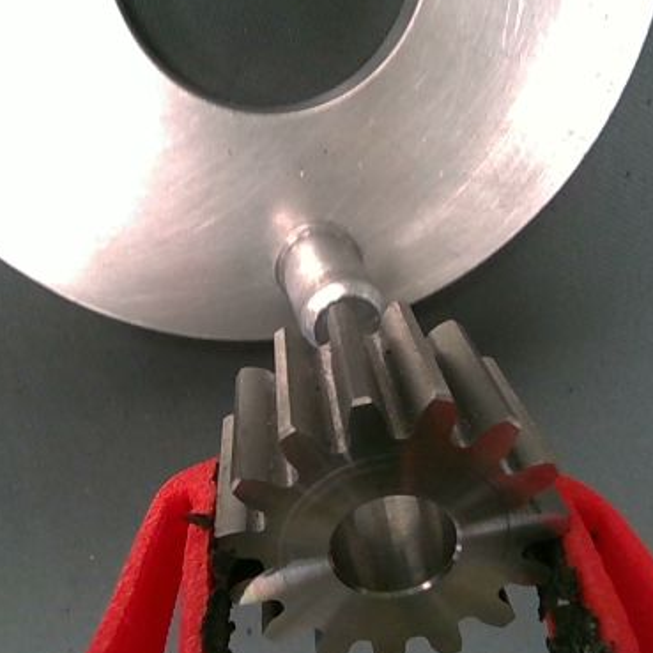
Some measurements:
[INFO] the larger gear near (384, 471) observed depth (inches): 3.0
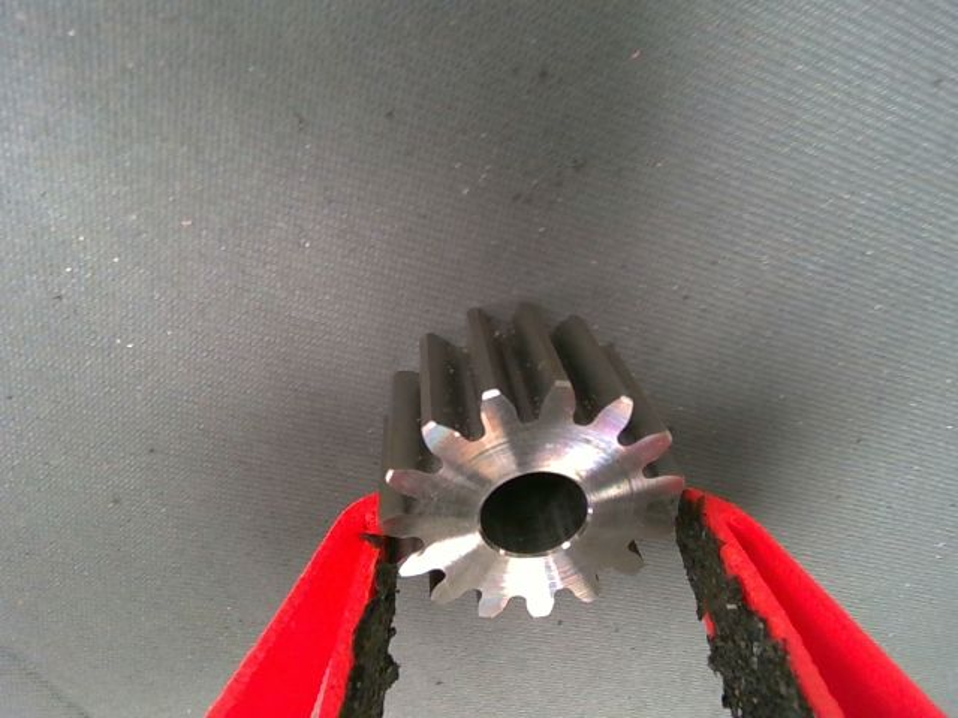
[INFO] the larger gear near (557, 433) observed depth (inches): 2.9
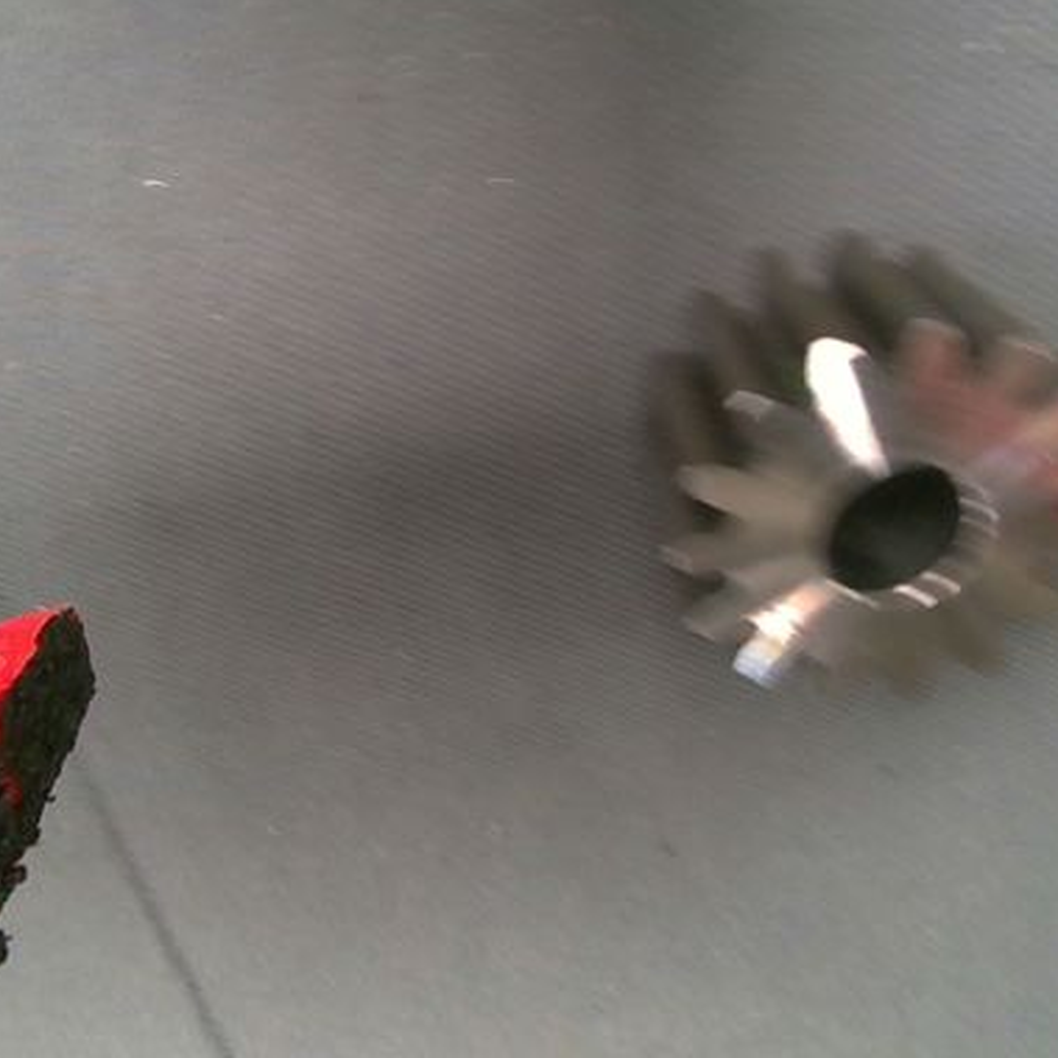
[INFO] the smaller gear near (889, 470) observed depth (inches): 4.1
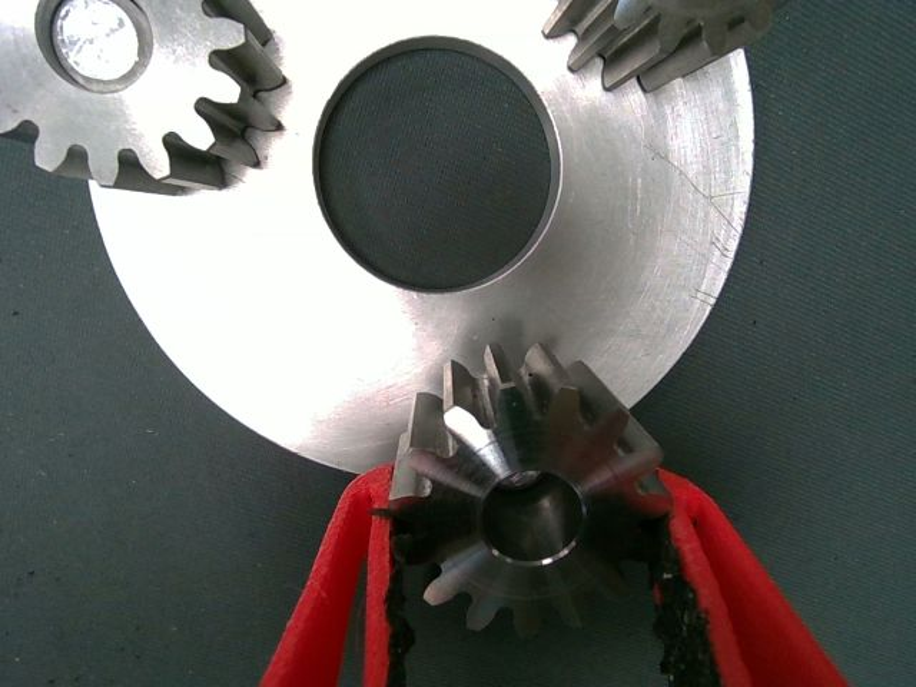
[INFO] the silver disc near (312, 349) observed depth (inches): 4.8
